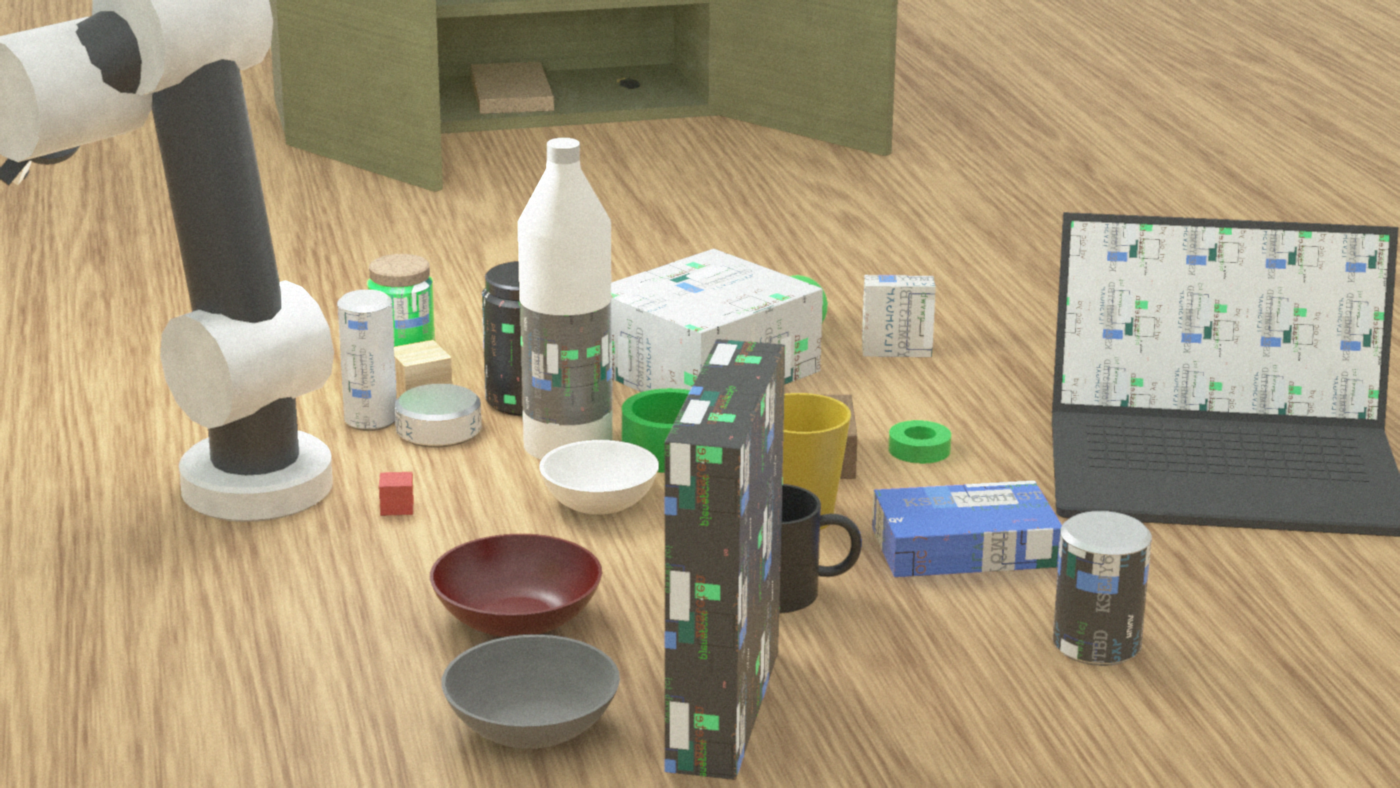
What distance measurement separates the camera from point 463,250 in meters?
2.88

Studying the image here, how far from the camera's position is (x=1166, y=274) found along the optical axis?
7.914 feet

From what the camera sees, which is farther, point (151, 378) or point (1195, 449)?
point (151, 378)

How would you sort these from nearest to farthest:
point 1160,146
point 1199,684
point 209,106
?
point 1199,684, point 209,106, point 1160,146

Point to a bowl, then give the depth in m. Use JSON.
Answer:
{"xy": [599, 475], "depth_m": 2.296}

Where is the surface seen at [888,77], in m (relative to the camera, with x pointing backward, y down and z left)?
(-3.171, -0.416, -0.248)

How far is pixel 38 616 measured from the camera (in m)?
2.06

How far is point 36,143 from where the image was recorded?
2.07m

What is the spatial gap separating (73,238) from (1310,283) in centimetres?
146.0

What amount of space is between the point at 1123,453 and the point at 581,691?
681 mm

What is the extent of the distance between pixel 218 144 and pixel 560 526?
1.518ft

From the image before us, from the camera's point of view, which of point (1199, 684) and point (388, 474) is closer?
point (1199, 684)

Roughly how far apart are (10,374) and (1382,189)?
172.4 cm

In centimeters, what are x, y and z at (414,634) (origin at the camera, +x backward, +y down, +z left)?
(-203.6, 20.3, 24.1)

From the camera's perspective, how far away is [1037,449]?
2382 mm

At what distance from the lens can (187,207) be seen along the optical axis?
7.068 ft

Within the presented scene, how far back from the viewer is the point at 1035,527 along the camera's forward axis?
2138 mm

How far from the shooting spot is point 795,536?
204.7cm
